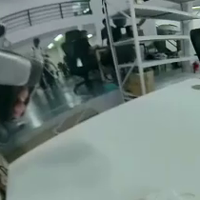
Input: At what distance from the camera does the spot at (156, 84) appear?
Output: Maybe 9.0 feet.
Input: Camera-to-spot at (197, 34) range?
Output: It's about 2.7 feet away.
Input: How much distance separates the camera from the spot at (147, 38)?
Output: Roughly 6.7 feet.
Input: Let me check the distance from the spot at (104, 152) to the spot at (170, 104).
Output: roughly 0.6 feet
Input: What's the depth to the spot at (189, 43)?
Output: 10.1 feet, roughly.
